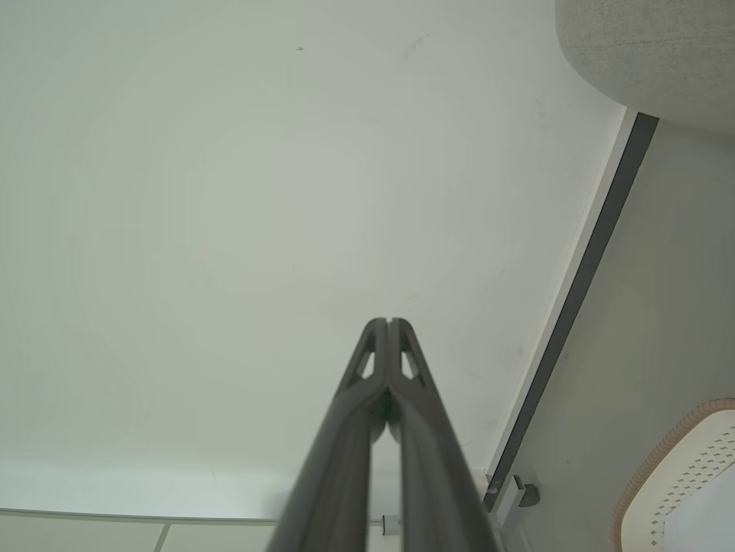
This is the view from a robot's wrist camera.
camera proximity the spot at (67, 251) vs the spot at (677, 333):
The spot at (677, 333)
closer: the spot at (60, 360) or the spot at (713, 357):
The spot at (713, 357)
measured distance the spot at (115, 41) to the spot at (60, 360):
66.1 cm
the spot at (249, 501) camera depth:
109.7 cm
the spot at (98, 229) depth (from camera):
70.0 cm
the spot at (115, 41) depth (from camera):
56.8 cm
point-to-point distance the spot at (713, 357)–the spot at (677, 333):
6.9 cm
